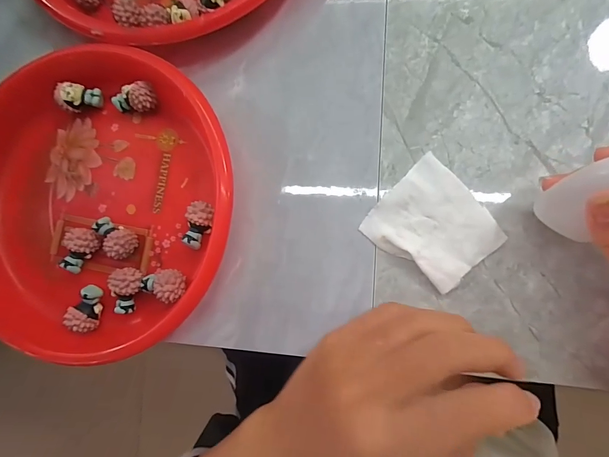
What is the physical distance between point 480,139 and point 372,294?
0.372 feet

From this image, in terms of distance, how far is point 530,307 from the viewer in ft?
0.650

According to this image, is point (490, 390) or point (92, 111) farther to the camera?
point (92, 111)

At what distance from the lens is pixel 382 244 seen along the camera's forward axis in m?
0.211

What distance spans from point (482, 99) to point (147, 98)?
211 mm

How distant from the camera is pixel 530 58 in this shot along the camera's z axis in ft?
0.681

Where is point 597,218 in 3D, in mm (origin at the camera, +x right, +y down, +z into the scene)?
(127, -4, 152)

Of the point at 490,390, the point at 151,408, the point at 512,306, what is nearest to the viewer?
the point at 490,390

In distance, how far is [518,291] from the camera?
200 millimetres

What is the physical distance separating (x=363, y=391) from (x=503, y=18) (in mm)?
227

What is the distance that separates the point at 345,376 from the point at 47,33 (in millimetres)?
366

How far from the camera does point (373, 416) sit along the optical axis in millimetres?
135

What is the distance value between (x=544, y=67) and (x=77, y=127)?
12.18 inches

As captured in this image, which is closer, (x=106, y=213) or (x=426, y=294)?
(x=426, y=294)

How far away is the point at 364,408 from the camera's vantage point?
0.454ft

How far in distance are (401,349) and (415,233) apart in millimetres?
80

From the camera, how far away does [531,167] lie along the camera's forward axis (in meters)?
0.203

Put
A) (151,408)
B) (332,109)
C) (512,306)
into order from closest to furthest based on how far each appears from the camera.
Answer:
(512,306) < (332,109) < (151,408)

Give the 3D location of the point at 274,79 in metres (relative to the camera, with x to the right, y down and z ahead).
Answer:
(-0.020, -0.100, 0.234)

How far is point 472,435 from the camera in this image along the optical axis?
0.132m

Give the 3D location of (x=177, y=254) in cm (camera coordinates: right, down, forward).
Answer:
(-8.3, 1.7, 22.8)

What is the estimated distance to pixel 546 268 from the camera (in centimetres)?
19.8

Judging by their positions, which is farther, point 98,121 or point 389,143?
point 98,121
